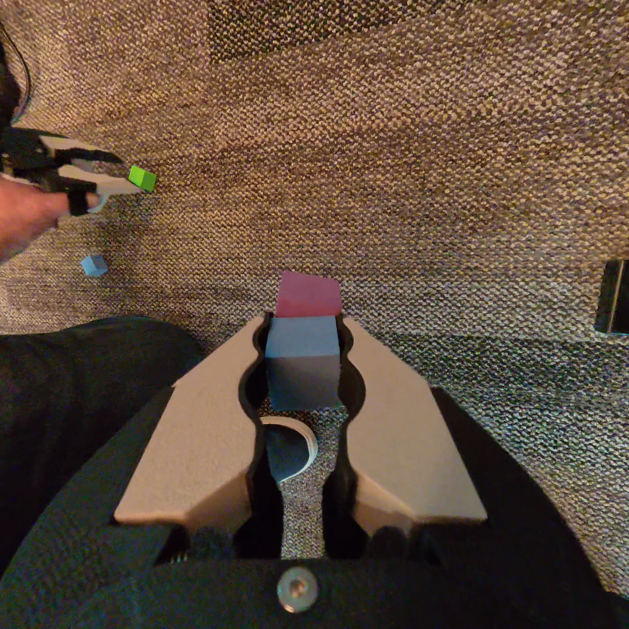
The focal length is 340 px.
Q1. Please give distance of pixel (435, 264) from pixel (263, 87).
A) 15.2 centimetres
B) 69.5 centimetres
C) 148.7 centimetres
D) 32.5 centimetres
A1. D)

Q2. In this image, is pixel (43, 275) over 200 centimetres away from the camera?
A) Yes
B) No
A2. B)

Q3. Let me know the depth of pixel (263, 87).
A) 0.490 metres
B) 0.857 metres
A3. A)

